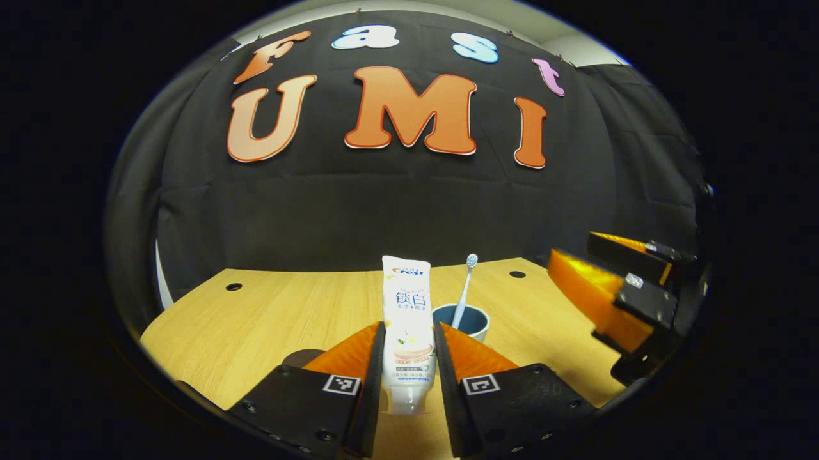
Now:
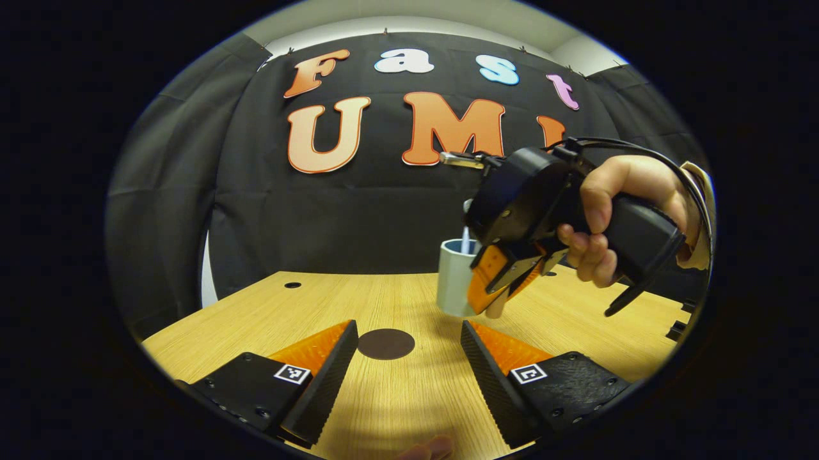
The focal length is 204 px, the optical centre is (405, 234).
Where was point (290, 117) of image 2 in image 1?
[234, 103]
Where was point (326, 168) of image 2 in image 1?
[262, 155]
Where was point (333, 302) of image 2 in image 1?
[268, 309]
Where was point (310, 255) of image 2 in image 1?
[252, 253]
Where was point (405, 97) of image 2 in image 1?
[357, 72]
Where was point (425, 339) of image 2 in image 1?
hidden
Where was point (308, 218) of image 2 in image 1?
[246, 212]
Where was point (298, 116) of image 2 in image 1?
[241, 101]
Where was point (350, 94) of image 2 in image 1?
[298, 74]
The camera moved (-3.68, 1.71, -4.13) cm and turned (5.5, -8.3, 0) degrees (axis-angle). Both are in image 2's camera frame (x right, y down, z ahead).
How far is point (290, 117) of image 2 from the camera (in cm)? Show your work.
Match in image 1: (234, 103)
Lens distortion: too large to triangulate
Depth ≈ 26.0 cm
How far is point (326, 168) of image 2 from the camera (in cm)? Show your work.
Match in image 1: (262, 155)
Lens distortion: too large to triangulate
Depth ≈ 28.4 cm
